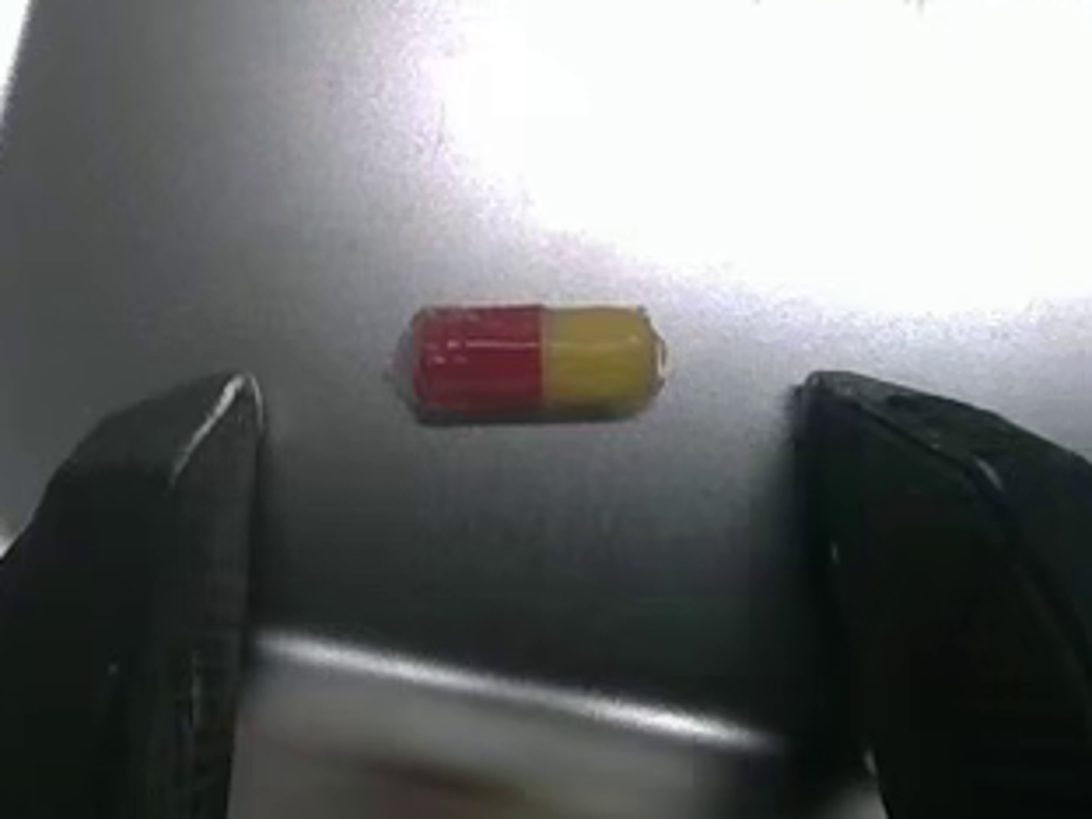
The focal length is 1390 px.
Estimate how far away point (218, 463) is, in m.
0.094
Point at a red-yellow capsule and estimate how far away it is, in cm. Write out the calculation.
Position in the image: (477, 362)
Edge pixels: (407, 362), (663, 362)
Apparent size = 663 - 407 = 256 px
Real size ≈ 1.8 cm
Distance = focal length × real size / apparent size = 1390 × 1.8 / 256 = 9.8 cm
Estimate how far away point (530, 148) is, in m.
0.107
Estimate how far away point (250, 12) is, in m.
0.111
